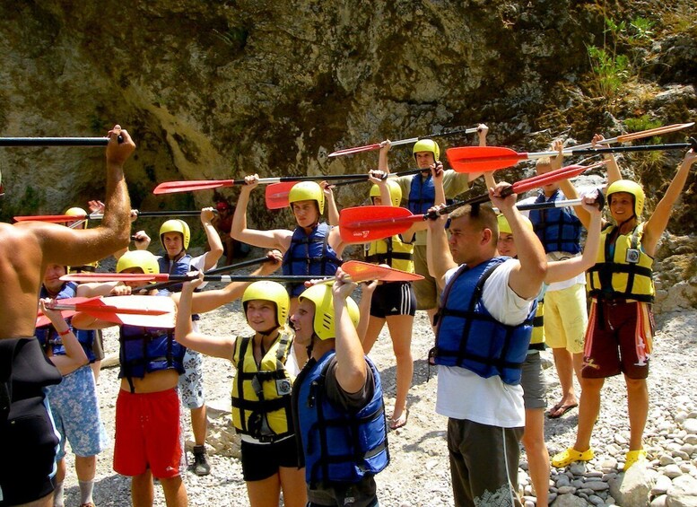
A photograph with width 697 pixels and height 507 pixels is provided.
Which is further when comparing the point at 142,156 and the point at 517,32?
the point at 142,156

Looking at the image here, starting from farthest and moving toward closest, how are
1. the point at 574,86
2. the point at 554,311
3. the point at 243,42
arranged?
the point at 243,42, the point at 574,86, the point at 554,311

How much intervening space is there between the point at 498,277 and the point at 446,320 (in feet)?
1.06

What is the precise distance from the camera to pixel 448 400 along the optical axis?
10.6ft

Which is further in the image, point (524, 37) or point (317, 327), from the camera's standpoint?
point (524, 37)

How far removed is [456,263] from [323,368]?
1028mm

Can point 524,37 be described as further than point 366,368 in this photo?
Yes

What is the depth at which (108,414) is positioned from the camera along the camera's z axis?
641 cm

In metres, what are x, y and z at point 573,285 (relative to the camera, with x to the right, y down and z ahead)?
(1.70, 0.24, 5.32)

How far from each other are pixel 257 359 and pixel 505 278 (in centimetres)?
141

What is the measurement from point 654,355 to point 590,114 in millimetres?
3021

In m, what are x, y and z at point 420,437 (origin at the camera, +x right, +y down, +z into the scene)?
(0.54, 1.39, 5.33)

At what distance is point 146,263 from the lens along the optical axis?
4789mm

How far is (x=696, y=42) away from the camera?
7.96 meters

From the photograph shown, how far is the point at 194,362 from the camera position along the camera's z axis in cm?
524

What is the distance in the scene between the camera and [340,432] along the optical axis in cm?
301

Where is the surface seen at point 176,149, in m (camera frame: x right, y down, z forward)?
(-2.57, -1.55, 10.53)

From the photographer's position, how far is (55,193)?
35.9 feet

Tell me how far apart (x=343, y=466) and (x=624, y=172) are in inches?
212

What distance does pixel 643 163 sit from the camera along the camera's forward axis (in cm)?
737

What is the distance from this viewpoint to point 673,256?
708cm

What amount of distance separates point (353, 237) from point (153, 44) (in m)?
6.88

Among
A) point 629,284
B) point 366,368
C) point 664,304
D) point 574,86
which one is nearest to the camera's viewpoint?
point 366,368
